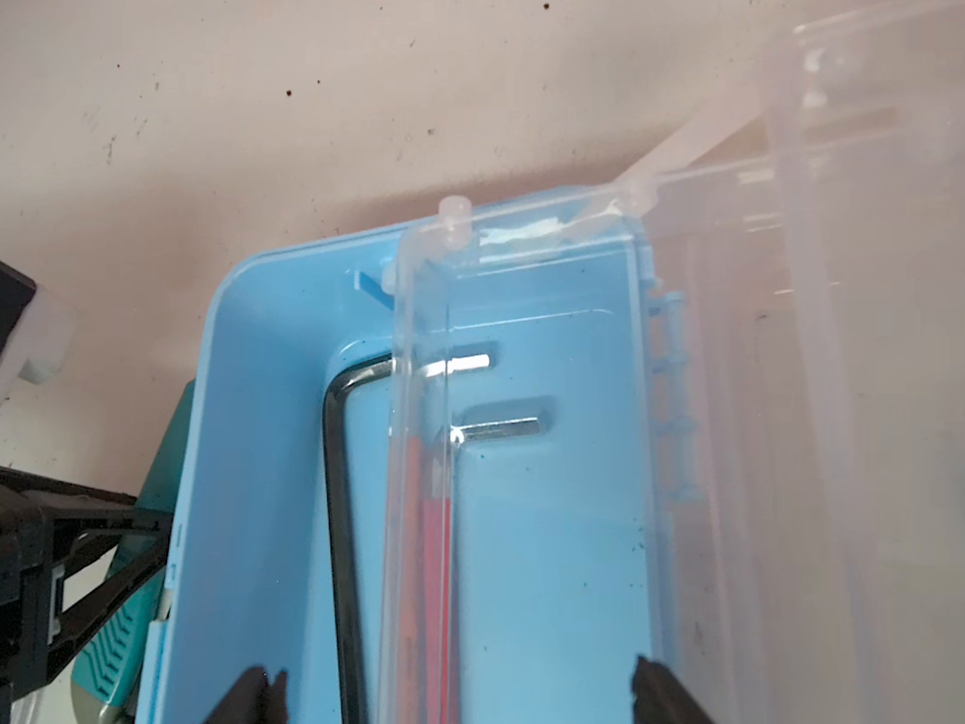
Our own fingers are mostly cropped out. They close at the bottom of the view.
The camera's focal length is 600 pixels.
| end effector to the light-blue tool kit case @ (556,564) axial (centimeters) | 9.9 |
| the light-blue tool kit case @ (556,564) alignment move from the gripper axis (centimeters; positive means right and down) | [4.2, 7.2] |
